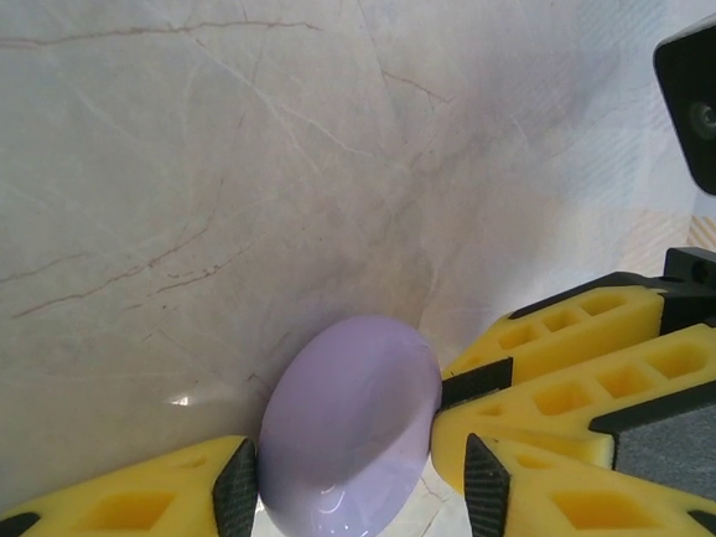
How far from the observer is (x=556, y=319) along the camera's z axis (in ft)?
0.43

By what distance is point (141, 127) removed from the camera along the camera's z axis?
6.9 centimetres

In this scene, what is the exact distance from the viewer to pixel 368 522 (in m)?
0.10

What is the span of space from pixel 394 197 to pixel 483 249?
52 mm

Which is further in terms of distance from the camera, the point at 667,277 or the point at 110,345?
the point at 667,277

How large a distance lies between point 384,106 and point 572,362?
3.04 inches

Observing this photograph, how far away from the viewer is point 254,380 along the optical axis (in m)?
0.09

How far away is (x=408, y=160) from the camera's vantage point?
116 millimetres

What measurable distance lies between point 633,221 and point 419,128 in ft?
0.79

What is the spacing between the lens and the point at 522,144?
15.9 centimetres

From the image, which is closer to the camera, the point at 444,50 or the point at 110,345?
the point at 110,345

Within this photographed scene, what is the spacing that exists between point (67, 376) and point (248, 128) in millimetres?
47

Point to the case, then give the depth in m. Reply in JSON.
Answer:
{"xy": [349, 432], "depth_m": 0.088}

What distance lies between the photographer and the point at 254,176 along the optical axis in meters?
0.08

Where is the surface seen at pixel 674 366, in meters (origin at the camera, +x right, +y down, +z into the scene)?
(0.066, 0.020, 0.099)

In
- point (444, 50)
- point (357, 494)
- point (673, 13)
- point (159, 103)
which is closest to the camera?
point (159, 103)

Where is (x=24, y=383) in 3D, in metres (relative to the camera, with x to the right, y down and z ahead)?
(-0.044, 0.015, 0.064)

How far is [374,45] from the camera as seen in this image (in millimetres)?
100
